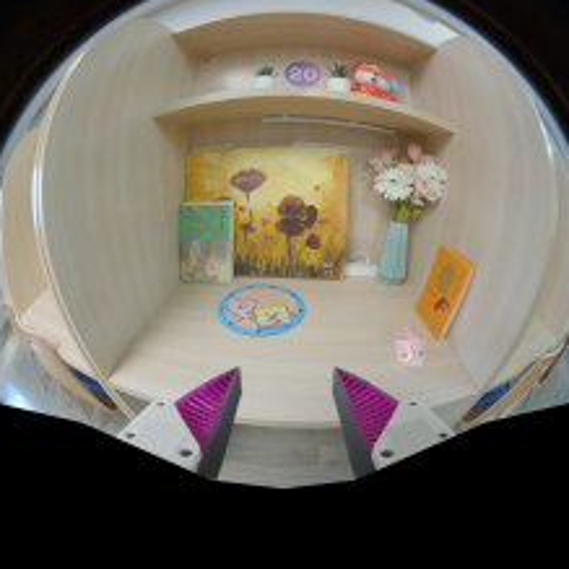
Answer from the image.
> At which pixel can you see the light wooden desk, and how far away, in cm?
(292,365), 40.1cm
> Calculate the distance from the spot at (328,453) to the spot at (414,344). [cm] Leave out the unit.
81.1
